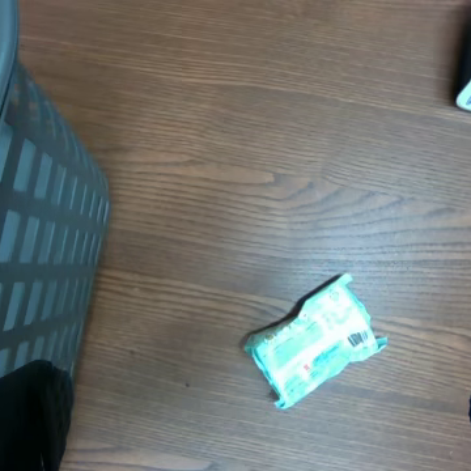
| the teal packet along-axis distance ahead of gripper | 23 centimetres |
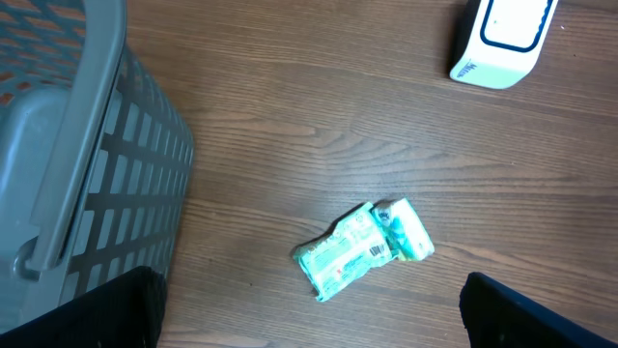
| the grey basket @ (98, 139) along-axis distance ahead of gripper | 8 centimetres |
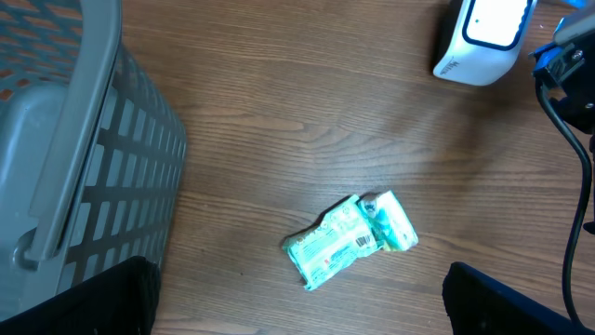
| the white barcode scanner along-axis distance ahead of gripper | 35 centimetres |
